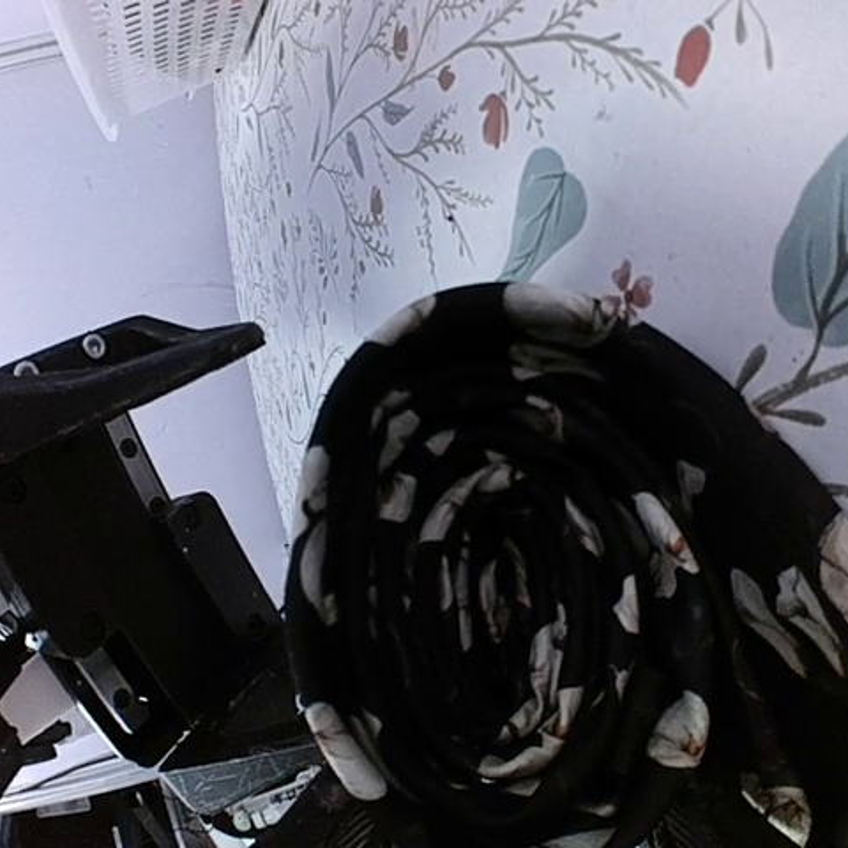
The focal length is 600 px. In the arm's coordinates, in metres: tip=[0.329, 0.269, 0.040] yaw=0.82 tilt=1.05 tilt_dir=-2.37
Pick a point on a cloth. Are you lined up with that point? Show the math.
Cloth: pixel (590, 619)
Spot straight below the gripper: (651, 661)
Error right in the picture ≈ 0.007 m (as if seen from straight overhead; perspective puts the point's pixel left of the landing spot)
Error up in the picture ≈ 0.027 m
Picture right, in the arm's axes = (cos(yaw), sin(yaw)) = (cos(0.82), sin(0.82)) = (0.682, 0.731)
Picture up, in the arm's axes = (-sin(yaw), cos(yaw)) = (-0.731, 0.682)
Move = error right × picture right + error up × picture up = 0.007 × (0.682, 0.731) + 0.027 × (-0.731, 0.682) = (-0.015, 0.024) m
Target = tip + move = (0.329, 0.269) + (-0.015, 0.024) = (0.314, 0.293) m
Length of the move = √((-0.015)² + 0.024²) = 0.028 m
Lined up (within 0.02 m)? 0.028 ≥ 0.02, so no
